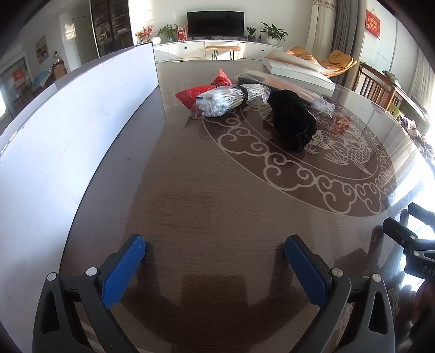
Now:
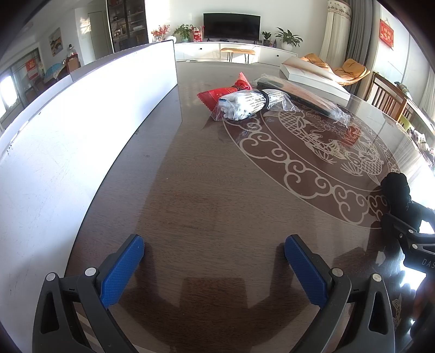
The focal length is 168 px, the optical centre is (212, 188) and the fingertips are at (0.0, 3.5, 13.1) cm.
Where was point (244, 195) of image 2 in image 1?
[223, 190]
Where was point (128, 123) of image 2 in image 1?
[110, 128]
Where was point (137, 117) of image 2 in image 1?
[119, 121]
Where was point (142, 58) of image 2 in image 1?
[122, 62]
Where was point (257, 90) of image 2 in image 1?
[236, 86]
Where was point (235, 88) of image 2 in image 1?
[214, 85]
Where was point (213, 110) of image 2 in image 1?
[191, 108]
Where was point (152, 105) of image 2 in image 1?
[134, 108]
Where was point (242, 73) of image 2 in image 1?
[221, 70]
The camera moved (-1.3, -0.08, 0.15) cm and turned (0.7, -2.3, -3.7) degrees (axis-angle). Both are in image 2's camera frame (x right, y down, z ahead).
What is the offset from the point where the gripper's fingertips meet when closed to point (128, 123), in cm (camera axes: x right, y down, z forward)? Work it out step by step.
Match in image 1: (110, 128)
Lens distortion: too large to triangulate
Estimated depth ≈ 17.7 cm
Right of the camera ≈ -10.4 cm
Down from the camera ≈ -8.0 cm
From the fingertips = (right, down, depth) − fingertips = (-10.4, -8.0, 17.7) − (0.0, 3.5, 13.1) = (-10.4, -11.5, 4.6) cm
Would closing now pinch that exact spot? no
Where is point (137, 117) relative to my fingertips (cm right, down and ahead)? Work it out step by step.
Match in image 1: (119, 121)
Lens distortion: too large to triangulate
Estimated depth ≈ 19.3 cm
Right of the camera ≈ -10.0 cm
Down from the camera ≈ -9.5 cm
From the fingertips = (right, down, depth) − fingertips = (-10.0, -9.5, 19.3) − (0.0, 3.5, 13.1) = (-10.0, -13.0, 6.2) cm
Would closing now pinch that exact spot? no
